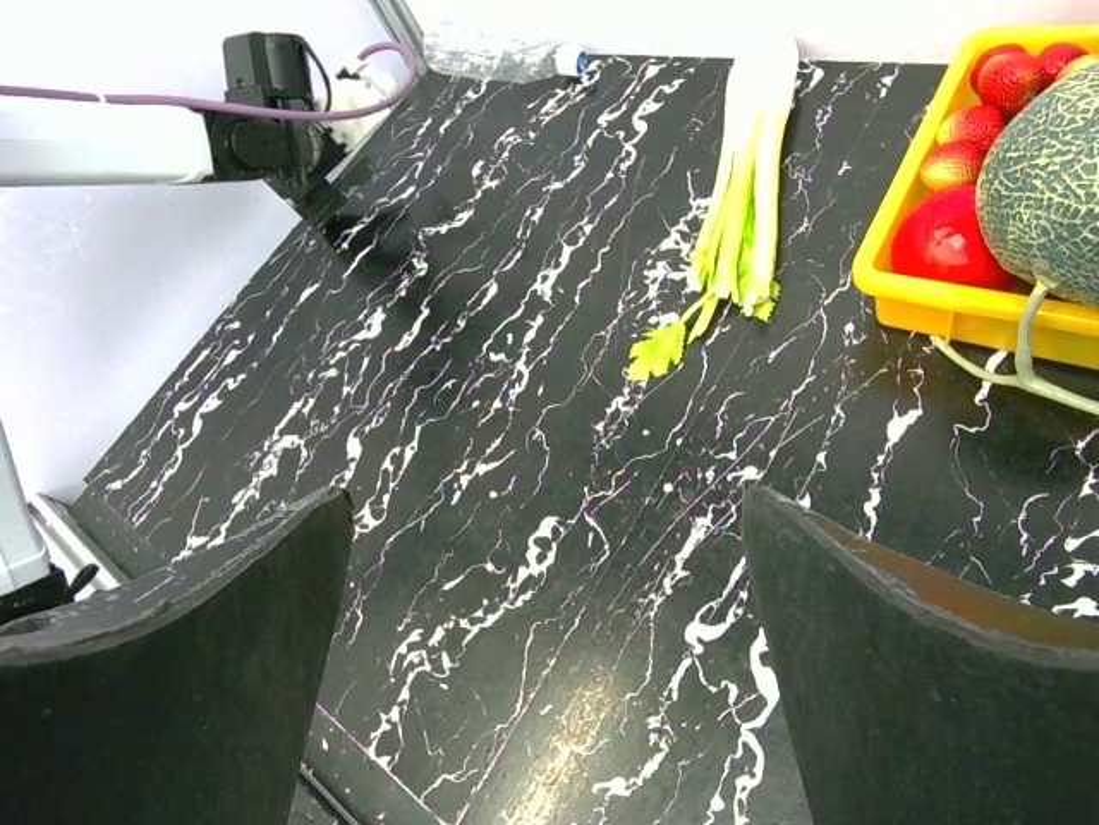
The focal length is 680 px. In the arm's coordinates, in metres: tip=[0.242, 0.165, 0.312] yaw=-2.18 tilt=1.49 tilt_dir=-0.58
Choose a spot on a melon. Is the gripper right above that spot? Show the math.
Melon: at (1039, 172)
Going straight down, the gripper lands at: (749, 737)
Gap right in the picture: about 0.193 m
Gap up in the picture: about 0.203 m
Picture right, in the arm's axes = (cos(yaw), sin(yaw)) = (cos(-2.18), sin(-2.18)) = (-0.572, -0.820)
Picture up, in the arm's axes = (-sin(yaw), cos(yaw)) = (0.820, -0.572)
Move = gap right * picture right + gap up * picture up = 0.193 * (-0.572, -0.820) + 0.203 * (0.820, -0.572) = (0.056, -0.274) m
New position = tip + move = (0.242, 0.165) + (0.056, -0.274) = (0.298, -0.109) m
Length of the move = sqrt(0.056^2 + (-0.274)^2) = 0.280 m
Lined up (within 0.02 m)? 0.280 >= 0.02, so no
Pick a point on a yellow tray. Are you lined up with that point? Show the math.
Yellow tray: at (933, 308)
Going straight down, the gripper lands at: (749, 737)
Gap right in the picture: about 0.160 m
Gap up in the picture: about 0.226 m
Picture right, in the arm's axes = (cos(yaw), sin(yaw)) = (cos(-2.18), sin(-2.18)) = (-0.572, -0.820)
Picture up, in the arm's axes = (-sin(yaw), cos(yaw)) = (0.820, -0.572)
Move = gap right * picture right + gap up * picture up = 0.160 * (-0.572, -0.820) + 0.226 * (0.820, -0.572) = (0.094, -0.260) m
New position = tip + move = (0.242, 0.165) + (0.094, -0.260) = (0.336, -0.095) m
Length of the move = sqrt(0.094^2 + (-0.260)^2) = 0.276 m
Lined up (within 0.02 m)? 0.276 >= 0.02, so no
